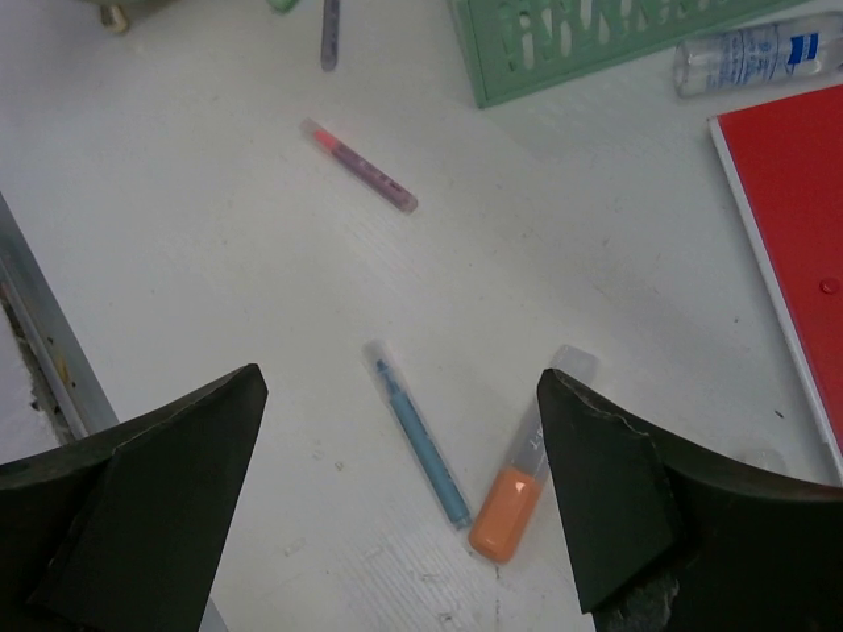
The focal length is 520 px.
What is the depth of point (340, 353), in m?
0.327
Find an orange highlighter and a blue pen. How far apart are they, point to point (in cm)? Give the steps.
Orange highlighter: pixel (498, 527), depth ≈ 25.7 cm
Blue pen: pixel (397, 394), depth ≈ 30.3 cm
Gap across the image ≈ 8.0 cm
Depth gap = 30.3 - 25.7 = 4.6 cm
Straight-line distance = sqrt(gap across the image^2 + depth gap^2) = sqrt(8.0^2 + 4.6^2) = 9.2 cm
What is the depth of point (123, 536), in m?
0.080
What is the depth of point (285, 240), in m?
0.367
